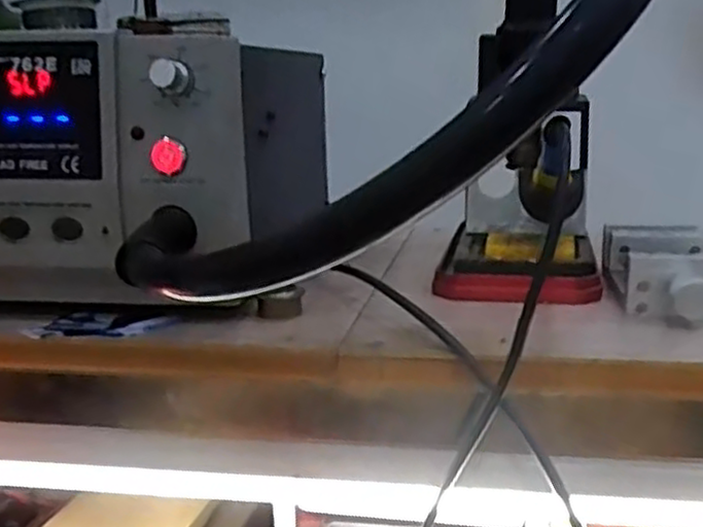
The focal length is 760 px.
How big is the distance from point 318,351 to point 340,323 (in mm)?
34

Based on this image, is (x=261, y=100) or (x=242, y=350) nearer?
(x=242, y=350)

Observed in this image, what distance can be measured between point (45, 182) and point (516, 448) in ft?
0.828

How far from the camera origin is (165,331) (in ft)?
1.249

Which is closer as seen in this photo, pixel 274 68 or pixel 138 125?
pixel 138 125

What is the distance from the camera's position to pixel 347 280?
446 mm

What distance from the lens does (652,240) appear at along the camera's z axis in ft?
1.395

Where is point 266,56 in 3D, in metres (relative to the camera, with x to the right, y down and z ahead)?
(-0.046, -0.112, 0.418)

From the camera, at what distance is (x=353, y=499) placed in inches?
24.53

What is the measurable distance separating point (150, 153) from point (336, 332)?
0.122 meters

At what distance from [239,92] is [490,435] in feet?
0.661

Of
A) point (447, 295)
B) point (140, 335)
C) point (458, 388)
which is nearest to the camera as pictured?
point (458, 388)

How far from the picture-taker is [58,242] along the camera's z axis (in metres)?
0.376

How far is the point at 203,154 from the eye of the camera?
0.365 m

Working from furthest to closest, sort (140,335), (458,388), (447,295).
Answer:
(447,295), (140,335), (458,388)

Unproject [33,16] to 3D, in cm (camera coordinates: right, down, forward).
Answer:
(-18.5, -14.4, 46.2)

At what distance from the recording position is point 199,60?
35.9cm

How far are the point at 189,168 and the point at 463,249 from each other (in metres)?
0.182

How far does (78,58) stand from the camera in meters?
0.362

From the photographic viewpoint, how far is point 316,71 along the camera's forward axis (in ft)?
1.810

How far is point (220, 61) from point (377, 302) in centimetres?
14.6

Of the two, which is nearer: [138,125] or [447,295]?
[138,125]

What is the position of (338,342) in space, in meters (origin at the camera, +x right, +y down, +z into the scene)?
(-0.006, 0.038, 0.360)
